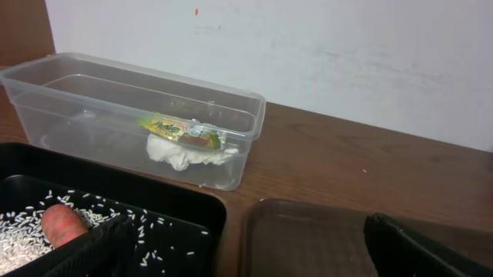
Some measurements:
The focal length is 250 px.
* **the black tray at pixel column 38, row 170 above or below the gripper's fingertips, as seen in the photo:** Above
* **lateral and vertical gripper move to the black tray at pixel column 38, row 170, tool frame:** Left 9.4 inches, then down 3.3 inches
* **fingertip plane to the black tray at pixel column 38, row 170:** 6.5 inches
